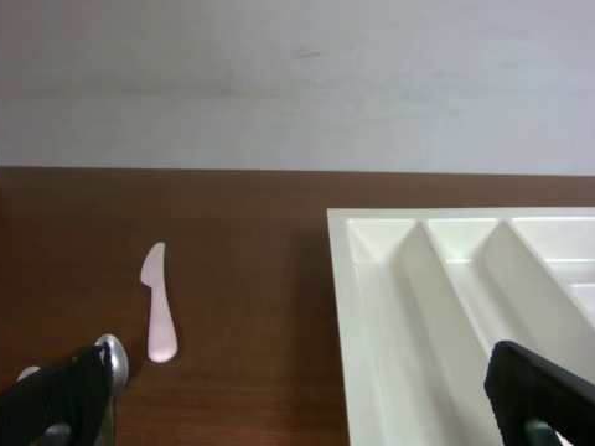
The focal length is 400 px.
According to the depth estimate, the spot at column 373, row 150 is 60.0 cm from the camera.
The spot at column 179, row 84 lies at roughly 57.3 cm from the camera.
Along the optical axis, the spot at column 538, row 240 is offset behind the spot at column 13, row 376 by 10.2 cm.
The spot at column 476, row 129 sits 57.5 cm from the camera.
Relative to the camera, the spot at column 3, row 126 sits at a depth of 62.1 cm.
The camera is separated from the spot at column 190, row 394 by 28.1 cm.
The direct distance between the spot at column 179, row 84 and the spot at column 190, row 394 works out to 44.0 cm.
